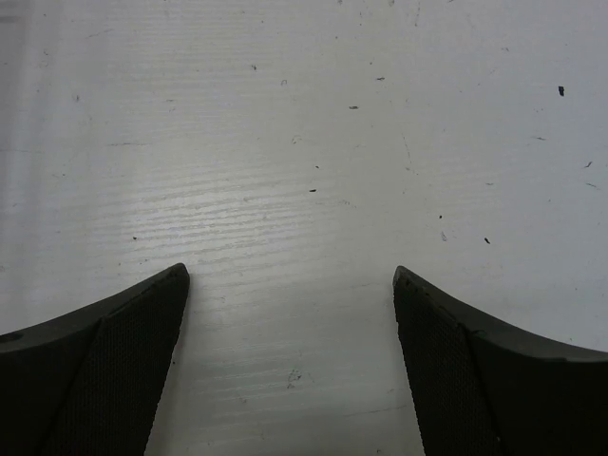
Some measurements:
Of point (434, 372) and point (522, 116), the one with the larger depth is point (522, 116).
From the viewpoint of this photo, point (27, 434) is 6.8cm away.
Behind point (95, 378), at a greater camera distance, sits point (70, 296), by 6.0cm.
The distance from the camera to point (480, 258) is 16.4cm.
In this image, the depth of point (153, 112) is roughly 16.8cm.
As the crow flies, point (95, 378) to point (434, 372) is 8.6cm.
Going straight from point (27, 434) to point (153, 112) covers 13.7cm.
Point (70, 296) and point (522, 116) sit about 22.1cm from each other.
